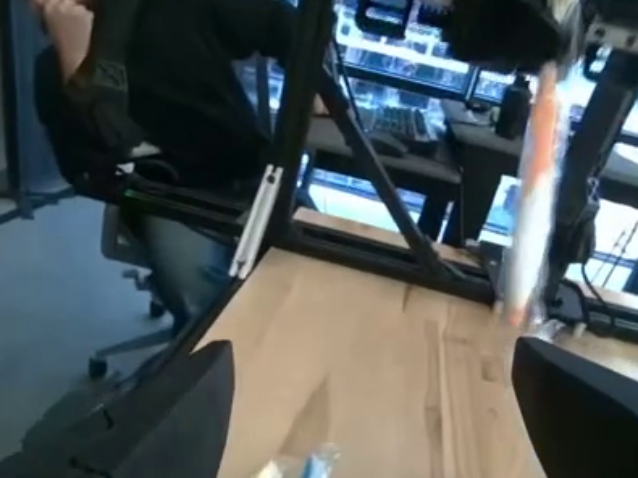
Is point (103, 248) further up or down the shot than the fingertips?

up

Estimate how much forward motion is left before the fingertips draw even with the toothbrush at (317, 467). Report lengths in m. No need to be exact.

0.20

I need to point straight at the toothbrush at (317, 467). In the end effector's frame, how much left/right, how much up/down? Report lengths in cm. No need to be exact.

2 left, 20 down

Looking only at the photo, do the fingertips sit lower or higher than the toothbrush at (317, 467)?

higher

